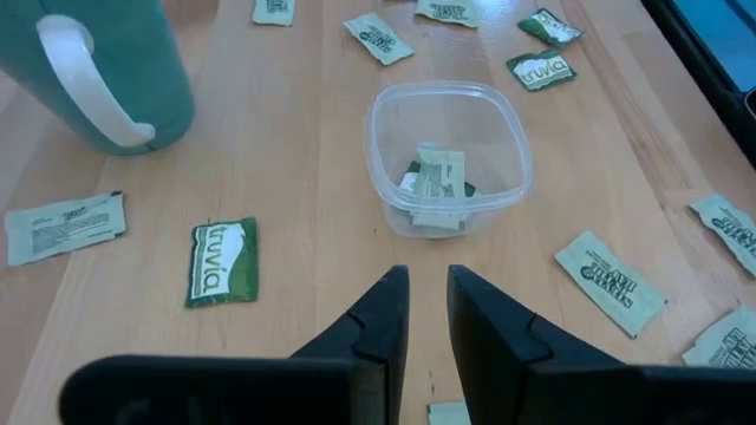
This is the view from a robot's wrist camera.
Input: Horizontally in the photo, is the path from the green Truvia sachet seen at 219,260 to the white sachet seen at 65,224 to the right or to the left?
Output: left
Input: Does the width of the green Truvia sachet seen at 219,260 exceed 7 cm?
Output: No.
